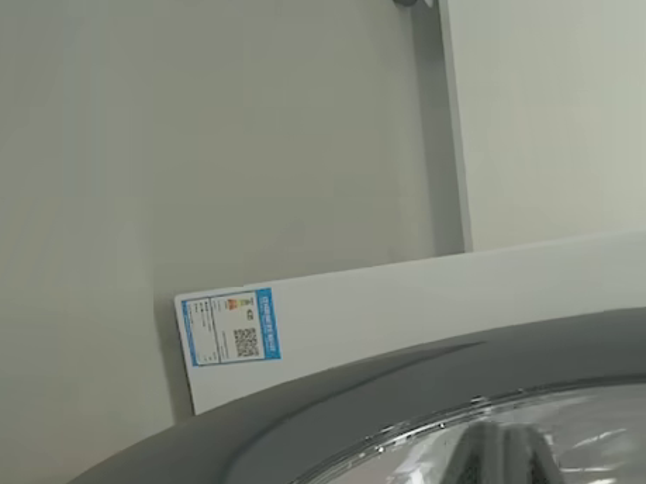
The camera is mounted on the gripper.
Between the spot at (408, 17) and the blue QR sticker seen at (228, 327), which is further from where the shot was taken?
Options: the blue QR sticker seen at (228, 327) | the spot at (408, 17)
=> the spot at (408, 17)
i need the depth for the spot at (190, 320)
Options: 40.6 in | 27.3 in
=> 27.3 in
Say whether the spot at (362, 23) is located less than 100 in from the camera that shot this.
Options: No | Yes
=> Yes
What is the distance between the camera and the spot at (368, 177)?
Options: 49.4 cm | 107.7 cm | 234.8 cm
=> 107.7 cm
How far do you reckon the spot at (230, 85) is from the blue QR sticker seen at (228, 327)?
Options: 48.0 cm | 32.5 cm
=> 32.5 cm
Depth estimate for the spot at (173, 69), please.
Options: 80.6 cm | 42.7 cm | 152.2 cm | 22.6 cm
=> 80.6 cm
